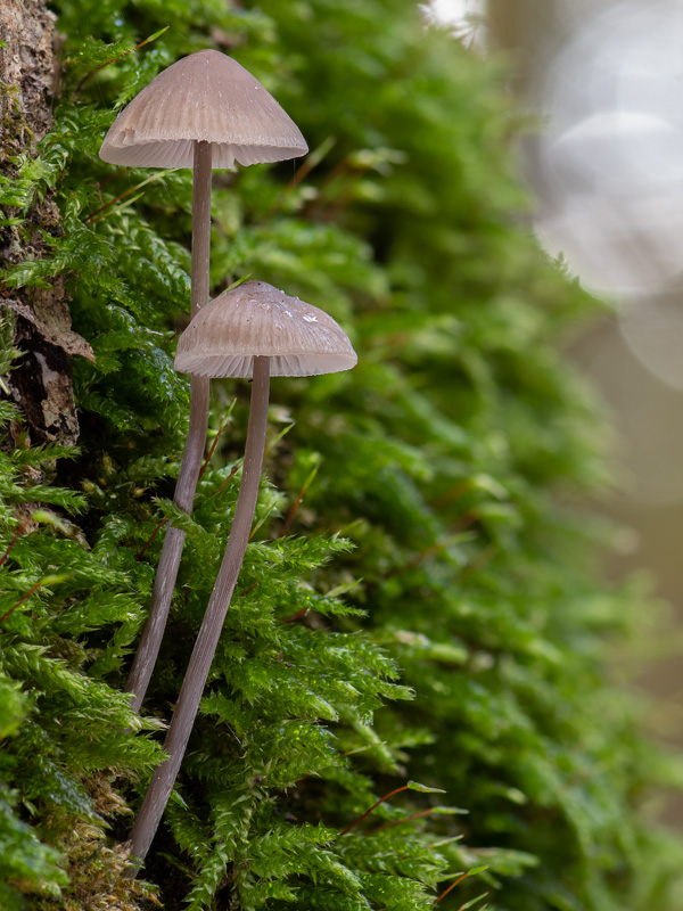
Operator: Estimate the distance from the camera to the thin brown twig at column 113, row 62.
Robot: About 10 centimetres.
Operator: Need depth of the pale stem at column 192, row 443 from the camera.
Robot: 9 centimetres or so.
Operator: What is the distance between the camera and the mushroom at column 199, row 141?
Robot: The camera is 9 centimetres from the mushroom at column 199, row 141.
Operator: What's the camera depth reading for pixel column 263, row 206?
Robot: 14 centimetres from the camera.
